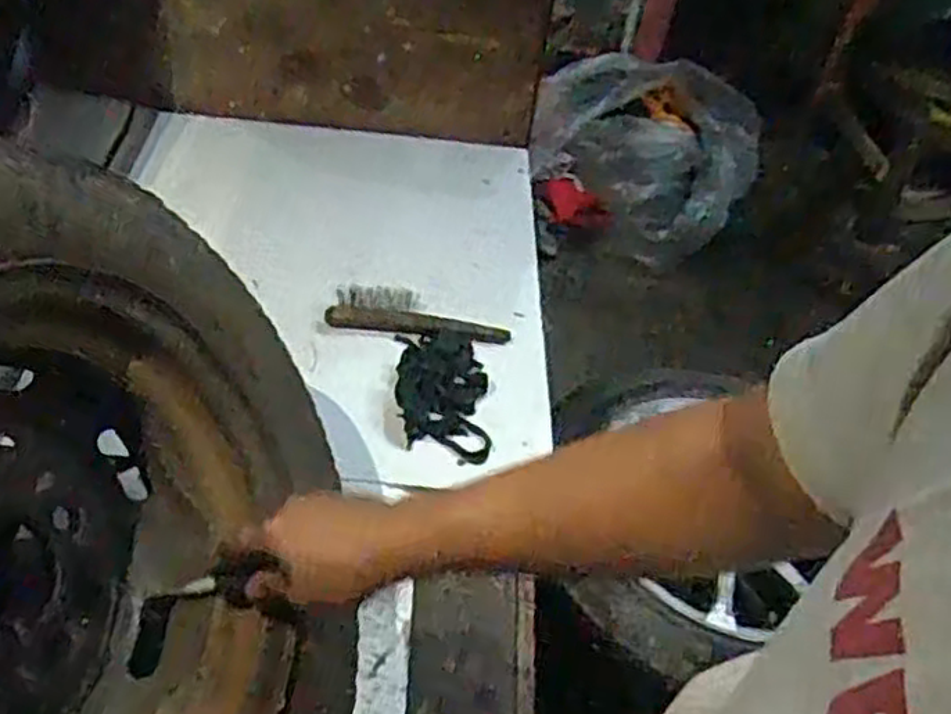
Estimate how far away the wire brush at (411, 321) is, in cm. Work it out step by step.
Edges: (323, 315), (512, 334)
Physical size across the line of sight ≈ 21.8 cm
Apparent size = √((512 - 323)² + (334 - 315)²) = 190 px
Focal length ≈ 880 px
Distance from the camera = focal length · physical size / apparent size = 880 · 21.8 / 190 = 101.0 cm
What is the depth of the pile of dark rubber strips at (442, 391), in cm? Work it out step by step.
Edges: (460, 334), (460, 462)
Physical size across the line of sight ≈ 13.7 cm
Apparent size = 462 - 334 = 128 px
Distance from the camera = focal length · physical size / apparent size = 880 · 13.7 / 128 = 94.2 cm
